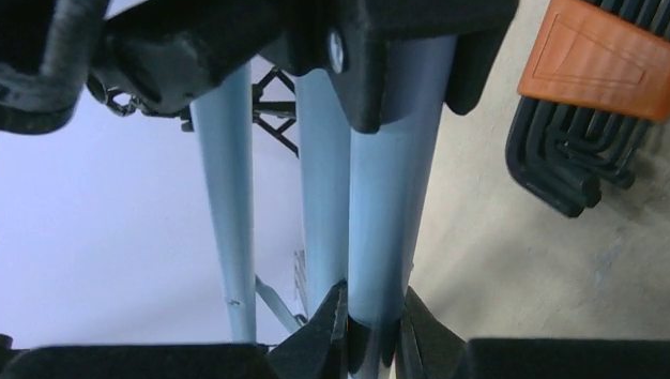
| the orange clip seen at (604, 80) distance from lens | 11.1 centimetres |
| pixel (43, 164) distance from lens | 73.2 centimetres |
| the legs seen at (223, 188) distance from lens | 14.1 centimetres |
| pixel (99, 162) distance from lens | 74.4 centimetres |
